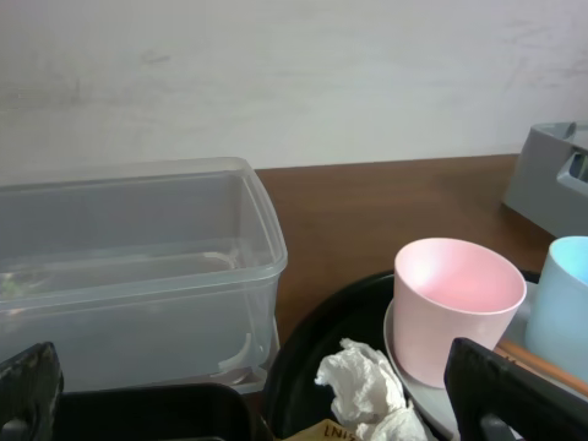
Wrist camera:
the white napkin @ column 374, row 410 alignment move from the tool axis:
right: 7.2 cm / down: 13.7 cm
claw tip to the round black tray @ column 347, row 317 distance:
25.9 cm
required lateral move for the pink cup @ column 458, row 283:
right
end effector to the white napkin @ column 374, row 410 axial:
9.4 cm
the pink cup @ column 458, row 283 depth along approach from the gripper tips:
16.7 cm
